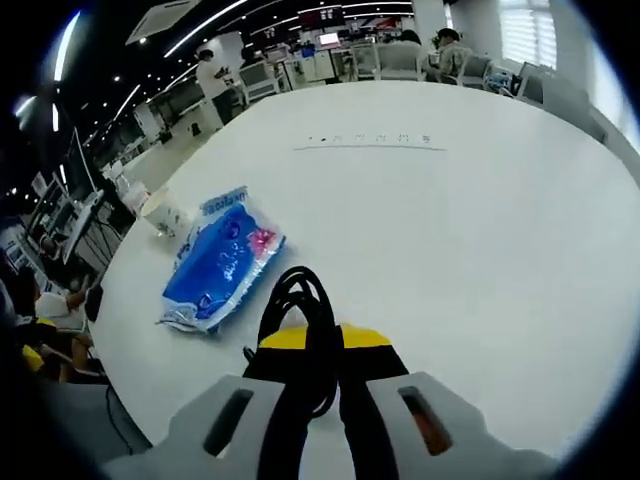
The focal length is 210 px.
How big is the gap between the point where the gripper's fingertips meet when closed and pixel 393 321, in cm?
6.1

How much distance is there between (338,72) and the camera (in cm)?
321.2

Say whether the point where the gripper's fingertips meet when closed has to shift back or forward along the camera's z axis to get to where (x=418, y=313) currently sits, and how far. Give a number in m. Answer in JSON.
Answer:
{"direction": "forward", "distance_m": 0.032}

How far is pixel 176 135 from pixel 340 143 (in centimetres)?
580.7

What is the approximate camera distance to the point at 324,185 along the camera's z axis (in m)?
0.296

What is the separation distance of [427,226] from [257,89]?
2856 mm

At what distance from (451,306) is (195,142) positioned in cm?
463.5

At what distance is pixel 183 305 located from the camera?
18.6cm

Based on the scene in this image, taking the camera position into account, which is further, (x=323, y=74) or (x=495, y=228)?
(x=323, y=74)

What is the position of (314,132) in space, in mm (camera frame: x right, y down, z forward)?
(-20, -229, 427)

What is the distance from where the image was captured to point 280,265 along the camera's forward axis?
226 mm

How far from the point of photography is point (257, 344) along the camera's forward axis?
0.173 metres

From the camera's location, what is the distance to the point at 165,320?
0.633 ft

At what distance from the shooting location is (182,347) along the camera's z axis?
0.182m

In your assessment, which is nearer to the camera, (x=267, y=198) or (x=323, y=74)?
(x=267, y=198)

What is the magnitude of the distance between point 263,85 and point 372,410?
2936 millimetres

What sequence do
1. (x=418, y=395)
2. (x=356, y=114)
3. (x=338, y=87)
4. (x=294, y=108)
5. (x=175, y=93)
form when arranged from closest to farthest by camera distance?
(x=418, y=395), (x=356, y=114), (x=294, y=108), (x=338, y=87), (x=175, y=93)

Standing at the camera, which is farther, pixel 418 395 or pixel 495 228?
pixel 495 228

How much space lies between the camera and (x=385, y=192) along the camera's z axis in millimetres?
259

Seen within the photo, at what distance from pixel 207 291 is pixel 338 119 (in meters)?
0.455

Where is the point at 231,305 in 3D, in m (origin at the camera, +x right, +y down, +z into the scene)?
(-0.092, 0.069, 0.190)

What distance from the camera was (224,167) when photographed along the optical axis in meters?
0.436

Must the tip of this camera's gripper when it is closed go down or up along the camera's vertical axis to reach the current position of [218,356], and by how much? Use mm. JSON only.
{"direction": "down", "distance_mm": 67}

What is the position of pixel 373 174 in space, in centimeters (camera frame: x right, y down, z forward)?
(7.1, -8.8, 28.8)

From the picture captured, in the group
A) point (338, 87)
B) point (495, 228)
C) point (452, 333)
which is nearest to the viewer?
point (452, 333)

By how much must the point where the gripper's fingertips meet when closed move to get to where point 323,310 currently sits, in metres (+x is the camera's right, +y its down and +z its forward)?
(-0.011, -0.012, -0.008)

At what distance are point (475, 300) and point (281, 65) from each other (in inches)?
149.66
